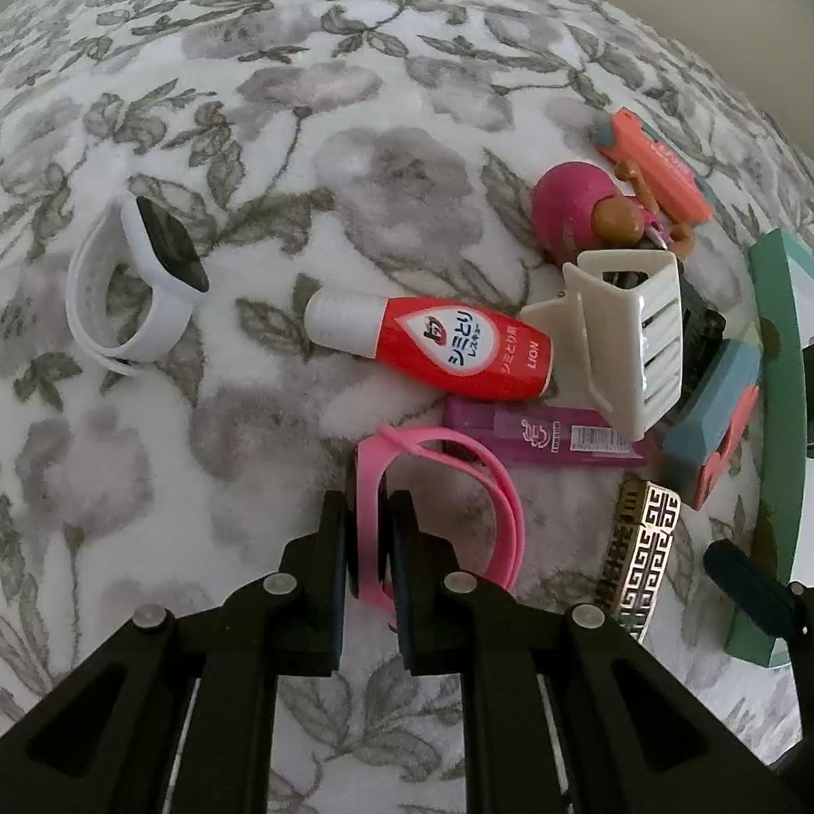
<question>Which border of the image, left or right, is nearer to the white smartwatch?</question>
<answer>left</answer>
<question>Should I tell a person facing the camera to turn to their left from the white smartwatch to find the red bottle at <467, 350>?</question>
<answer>yes</answer>
